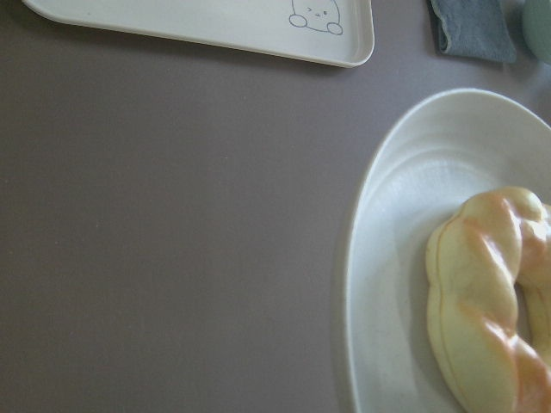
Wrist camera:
the tray at (215, 21) to the donut at (491, 292) dist ... 29 centimetres
camera depth of the tray at (215, 21) ... 33 centimetres
range to the surface at (407, 144) ... 18 centimetres
true distance the surface at (407, 144) to the surface at (374, 134) ... 22 centimetres
